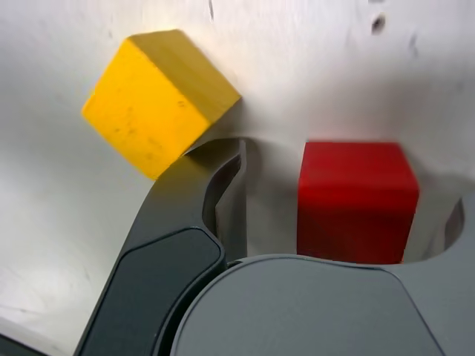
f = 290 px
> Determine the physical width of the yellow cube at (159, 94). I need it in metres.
0.054 metres
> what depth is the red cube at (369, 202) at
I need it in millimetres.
96 millimetres
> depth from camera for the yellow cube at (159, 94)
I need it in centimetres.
10.3 centimetres
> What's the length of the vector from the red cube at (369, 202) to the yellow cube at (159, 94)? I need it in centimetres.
8.2 centimetres
